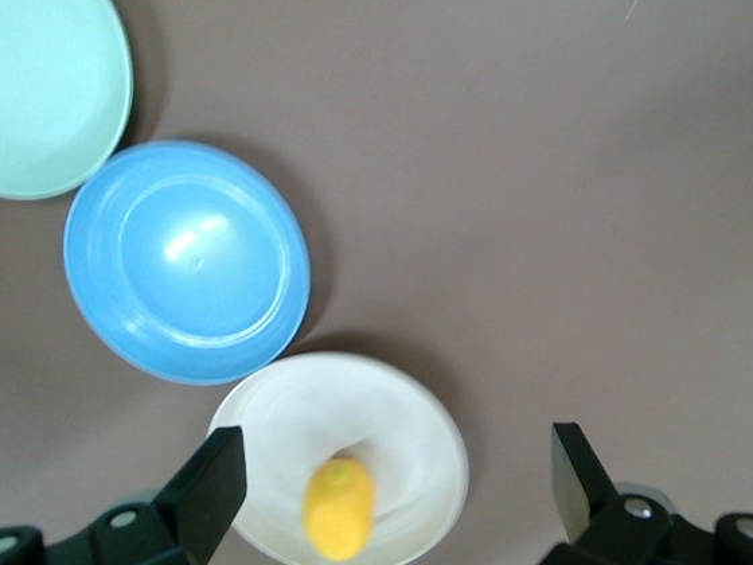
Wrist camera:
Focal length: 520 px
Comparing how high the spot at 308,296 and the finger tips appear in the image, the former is higher.
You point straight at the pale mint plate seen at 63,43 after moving 26.6 cm to the left and 18.4 cm up.
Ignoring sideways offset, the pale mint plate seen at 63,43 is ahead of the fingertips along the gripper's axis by 25.0 cm.
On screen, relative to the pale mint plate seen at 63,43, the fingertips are lower.
